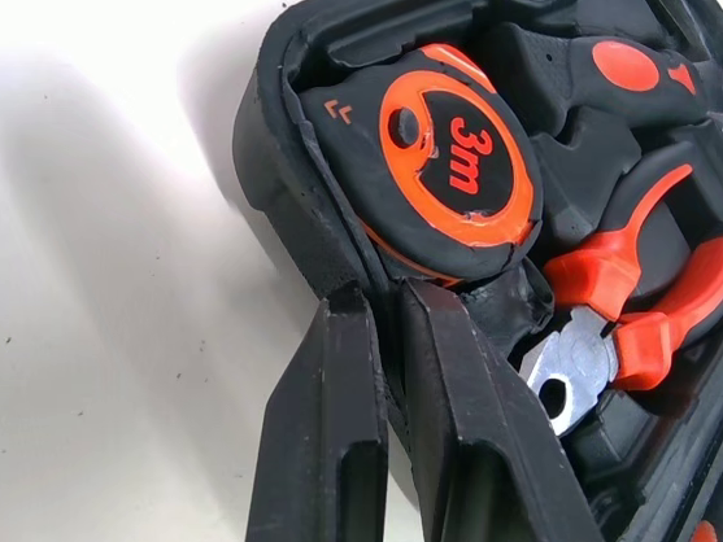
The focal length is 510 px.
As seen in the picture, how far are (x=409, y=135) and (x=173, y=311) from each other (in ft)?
0.207

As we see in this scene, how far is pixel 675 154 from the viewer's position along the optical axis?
15.4 cm

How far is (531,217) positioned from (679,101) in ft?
0.275

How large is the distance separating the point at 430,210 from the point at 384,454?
0.054m

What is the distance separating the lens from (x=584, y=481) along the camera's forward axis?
12.4 centimetres

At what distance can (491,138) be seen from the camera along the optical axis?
0.122 meters

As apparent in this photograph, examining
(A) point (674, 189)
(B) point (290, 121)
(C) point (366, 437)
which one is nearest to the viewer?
(C) point (366, 437)

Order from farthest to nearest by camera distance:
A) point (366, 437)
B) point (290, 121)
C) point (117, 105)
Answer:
point (117, 105) > point (290, 121) > point (366, 437)

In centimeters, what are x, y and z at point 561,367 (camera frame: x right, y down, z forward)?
(4.7, 2.3, 12.2)

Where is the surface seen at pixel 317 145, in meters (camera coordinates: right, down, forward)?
(-0.008, -0.023, 0.095)

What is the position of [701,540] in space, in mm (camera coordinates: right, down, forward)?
(87, 69, 133)

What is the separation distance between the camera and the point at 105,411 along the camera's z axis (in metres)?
0.102

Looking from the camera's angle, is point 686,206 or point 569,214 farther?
point 686,206

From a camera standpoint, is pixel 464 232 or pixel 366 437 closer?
pixel 366 437

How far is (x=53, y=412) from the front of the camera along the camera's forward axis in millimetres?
98

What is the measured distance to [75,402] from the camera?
3.93 inches

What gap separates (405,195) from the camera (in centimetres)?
10.1

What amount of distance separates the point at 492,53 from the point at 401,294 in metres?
0.082

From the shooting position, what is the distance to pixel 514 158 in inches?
4.86

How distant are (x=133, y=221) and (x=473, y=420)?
0.085 metres

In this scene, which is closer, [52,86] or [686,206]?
[52,86]

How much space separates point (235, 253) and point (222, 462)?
4.7 centimetres

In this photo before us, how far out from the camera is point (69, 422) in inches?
3.89
